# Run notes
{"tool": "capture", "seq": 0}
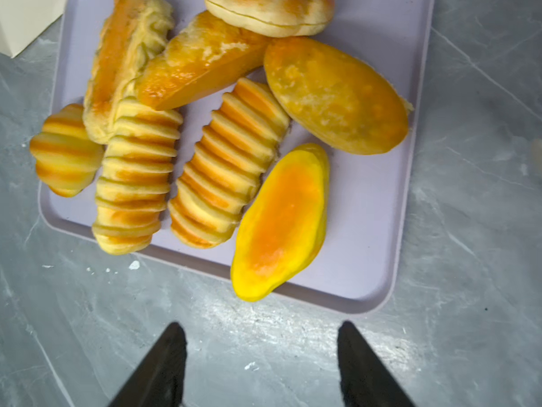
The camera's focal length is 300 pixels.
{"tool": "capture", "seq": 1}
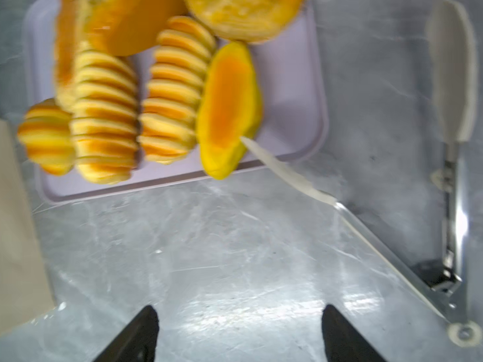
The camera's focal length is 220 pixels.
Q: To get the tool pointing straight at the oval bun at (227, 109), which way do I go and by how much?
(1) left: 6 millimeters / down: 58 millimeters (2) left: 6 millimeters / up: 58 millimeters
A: (2) left: 6 millimeters / up: 58 millimeters
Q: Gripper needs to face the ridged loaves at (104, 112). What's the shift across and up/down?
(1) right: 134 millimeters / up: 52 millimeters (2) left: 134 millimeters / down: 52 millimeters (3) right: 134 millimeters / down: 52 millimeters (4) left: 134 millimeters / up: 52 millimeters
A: (4) left: 134 millimeters / up: 52 millimeters
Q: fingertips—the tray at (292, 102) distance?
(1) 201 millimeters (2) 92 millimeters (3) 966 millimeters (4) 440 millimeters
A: (1) 201 millimeters
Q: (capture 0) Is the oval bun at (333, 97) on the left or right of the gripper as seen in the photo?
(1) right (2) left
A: (1) right
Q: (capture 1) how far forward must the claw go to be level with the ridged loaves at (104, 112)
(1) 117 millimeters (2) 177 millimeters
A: (2) 177 millimeters
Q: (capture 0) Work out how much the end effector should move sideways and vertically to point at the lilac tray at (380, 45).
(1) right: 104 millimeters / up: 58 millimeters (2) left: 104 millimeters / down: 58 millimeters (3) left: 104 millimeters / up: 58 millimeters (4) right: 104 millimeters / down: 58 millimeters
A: (1) right: 104 millimeters / up: 58 millimeters
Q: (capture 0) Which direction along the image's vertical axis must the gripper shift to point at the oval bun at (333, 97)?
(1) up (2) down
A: (1) up
